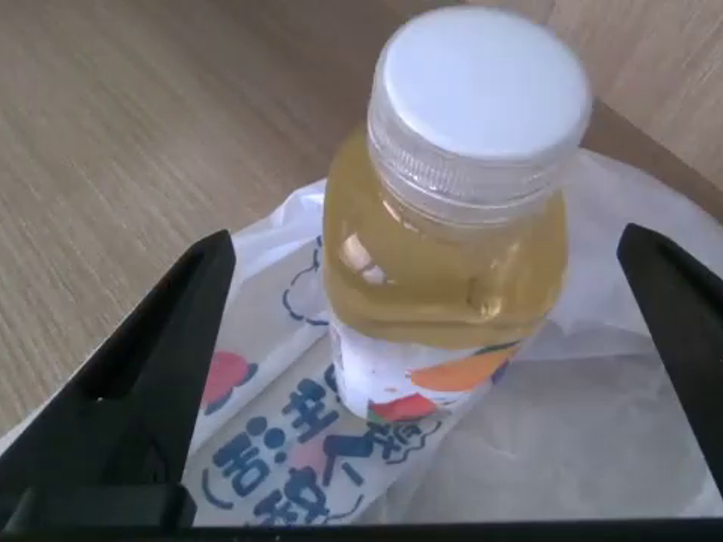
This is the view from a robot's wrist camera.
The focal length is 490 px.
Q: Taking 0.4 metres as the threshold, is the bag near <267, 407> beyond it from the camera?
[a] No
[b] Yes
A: [a]
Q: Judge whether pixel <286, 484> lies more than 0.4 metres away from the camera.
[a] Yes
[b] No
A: [b]
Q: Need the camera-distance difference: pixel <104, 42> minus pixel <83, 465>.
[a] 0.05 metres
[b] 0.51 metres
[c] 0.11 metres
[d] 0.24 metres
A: [d]
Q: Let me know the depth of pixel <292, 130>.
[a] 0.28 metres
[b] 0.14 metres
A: [a]
